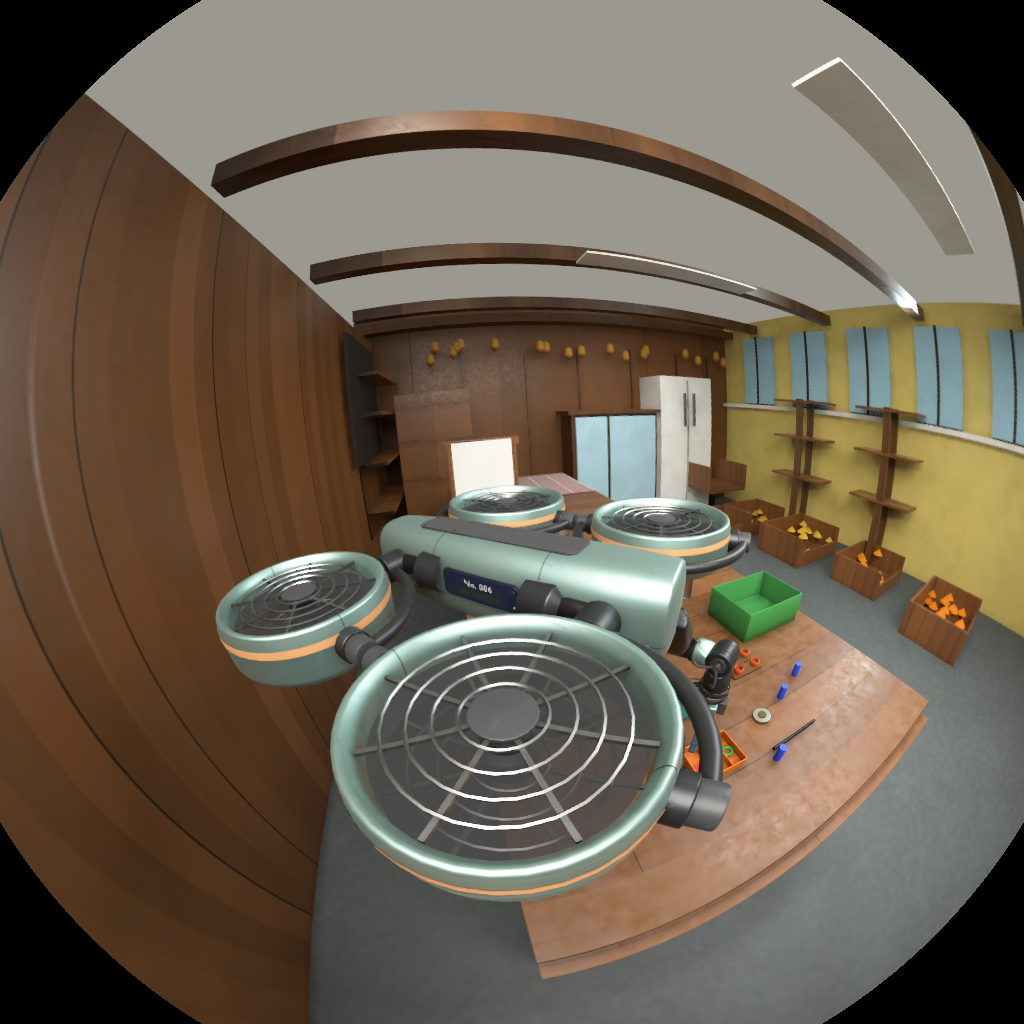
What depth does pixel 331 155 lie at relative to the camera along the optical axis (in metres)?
0.84

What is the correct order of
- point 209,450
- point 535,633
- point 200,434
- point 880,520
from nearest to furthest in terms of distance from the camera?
point 535,633 → point 200,434 → point 209,450 → point 880,520

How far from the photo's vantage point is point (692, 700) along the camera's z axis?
22.8cm

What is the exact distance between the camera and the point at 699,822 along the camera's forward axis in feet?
0.44

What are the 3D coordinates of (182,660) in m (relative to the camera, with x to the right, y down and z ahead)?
(-0.985, 0.444, 0.692)

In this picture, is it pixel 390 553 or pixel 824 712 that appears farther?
pixel 824 712

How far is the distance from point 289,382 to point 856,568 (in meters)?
5.04

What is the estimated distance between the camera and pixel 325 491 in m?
2.31

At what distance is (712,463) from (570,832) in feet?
22.59

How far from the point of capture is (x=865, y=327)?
97.32 inches

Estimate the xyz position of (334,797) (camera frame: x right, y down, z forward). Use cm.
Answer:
(-92.6, 148.9, 130.4)

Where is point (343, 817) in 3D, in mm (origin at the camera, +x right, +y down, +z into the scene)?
(-835, 1515, 1194)

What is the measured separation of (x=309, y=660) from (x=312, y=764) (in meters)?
1.65

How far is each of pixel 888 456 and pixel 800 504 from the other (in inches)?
72.32

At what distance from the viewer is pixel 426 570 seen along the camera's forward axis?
48.8cm

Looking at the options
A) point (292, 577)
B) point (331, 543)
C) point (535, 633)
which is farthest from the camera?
point (331, 543)

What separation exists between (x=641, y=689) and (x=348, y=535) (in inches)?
114.22

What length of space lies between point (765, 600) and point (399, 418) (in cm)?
376.4

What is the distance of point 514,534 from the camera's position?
48.1cm

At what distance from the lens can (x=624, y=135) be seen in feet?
3.10

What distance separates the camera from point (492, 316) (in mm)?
4365

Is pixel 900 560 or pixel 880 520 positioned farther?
pixel 880 520

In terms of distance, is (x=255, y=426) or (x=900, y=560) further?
(x=900, y=560)
